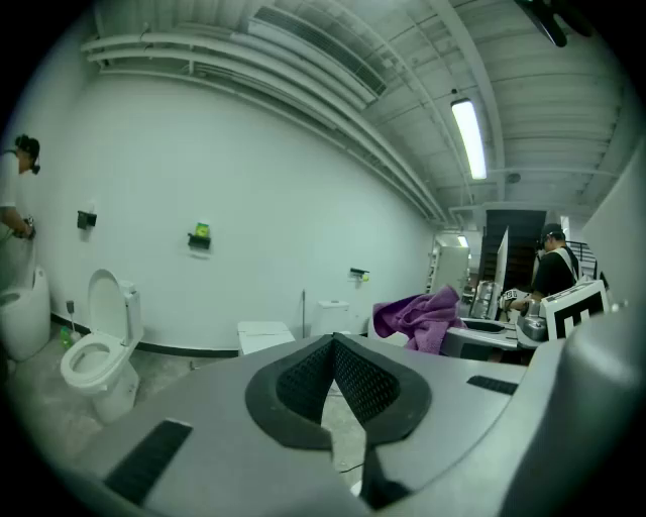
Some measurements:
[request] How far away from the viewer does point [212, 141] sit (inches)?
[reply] 36.0 in
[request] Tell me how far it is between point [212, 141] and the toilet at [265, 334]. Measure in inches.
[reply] 64.9 in
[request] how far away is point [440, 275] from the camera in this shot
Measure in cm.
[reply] 409.0 cm
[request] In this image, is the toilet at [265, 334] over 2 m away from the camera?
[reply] no
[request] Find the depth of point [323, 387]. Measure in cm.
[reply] 8.5 cm
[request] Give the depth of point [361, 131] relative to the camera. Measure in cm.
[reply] 136.1 cm
